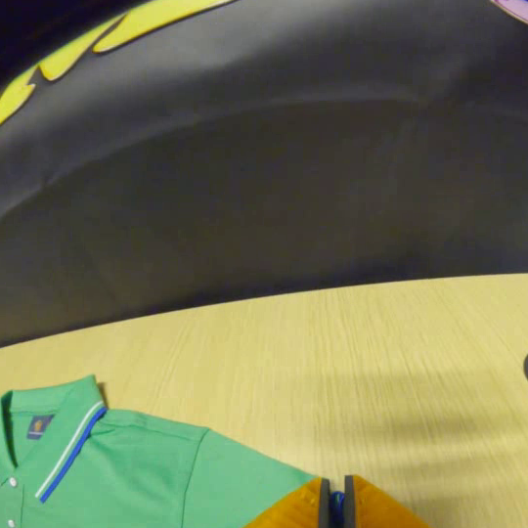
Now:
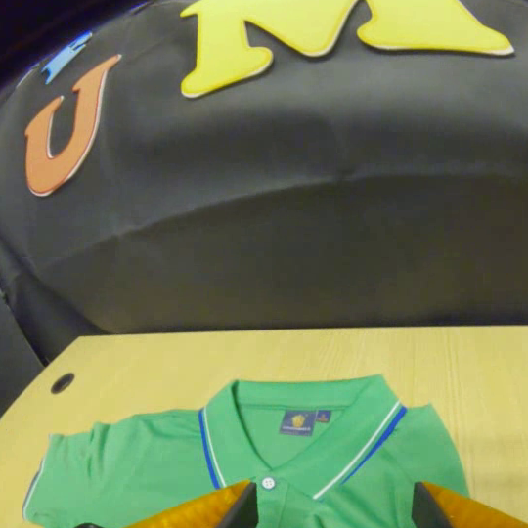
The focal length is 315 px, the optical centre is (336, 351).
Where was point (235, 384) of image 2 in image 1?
[8, 395]
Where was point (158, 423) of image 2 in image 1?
out of view
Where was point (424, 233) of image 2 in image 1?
[114, 213]
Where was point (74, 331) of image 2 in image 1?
out of view
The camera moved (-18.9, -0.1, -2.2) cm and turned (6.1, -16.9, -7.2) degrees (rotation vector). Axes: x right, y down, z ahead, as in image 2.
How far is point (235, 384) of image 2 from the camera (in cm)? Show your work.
Same point in image 1: (8, 395)
Lens distortion: too large to triangulate
Estimated depth ~ 30.2 cm
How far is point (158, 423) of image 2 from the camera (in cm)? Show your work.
Same point in image 1: out of view, so can't triangulate
Estimated depth ~ 26.7 cm
